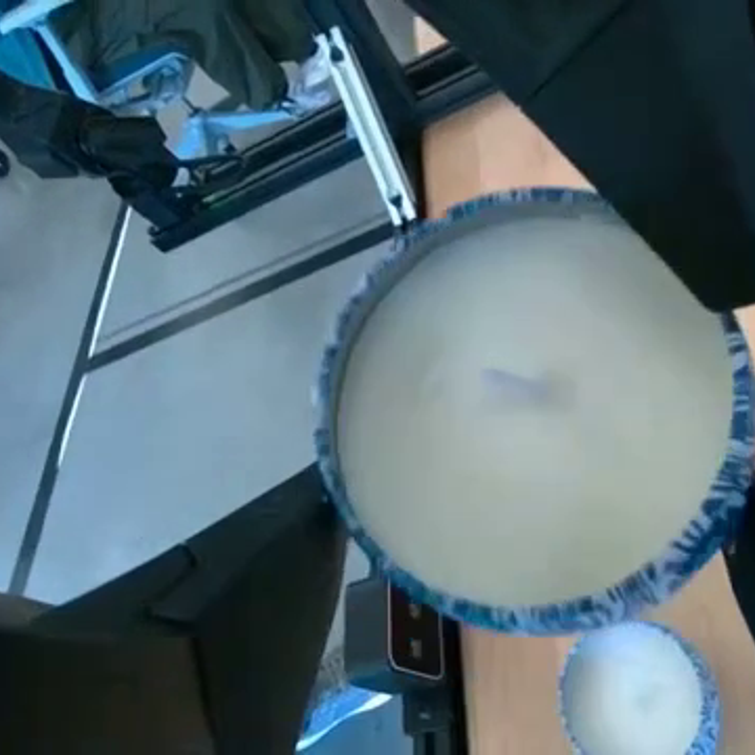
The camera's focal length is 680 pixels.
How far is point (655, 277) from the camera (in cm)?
10.1
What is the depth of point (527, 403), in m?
0.103
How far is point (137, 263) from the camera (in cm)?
239.5
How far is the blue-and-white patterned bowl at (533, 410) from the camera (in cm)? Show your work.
True size ≈ 6.6 cm
Opposite edges: (376, 264), (689, 577)
Size in the image = √((689 − 376)² + (577 − 264)²) = 443 px
Distance = focal length × true size / size in the image = 680 × 6.6 / 443 = 10.1 cm
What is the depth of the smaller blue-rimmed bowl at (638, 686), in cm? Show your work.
True size ≈ 6.2 cm
Opposite edges: (558, 687), (716, 687)
Size in the image = 716 − 558 = 158 px
Distance = focal length × true size / size in the image = 680 × 6.2 / 158 = 26.7 cm
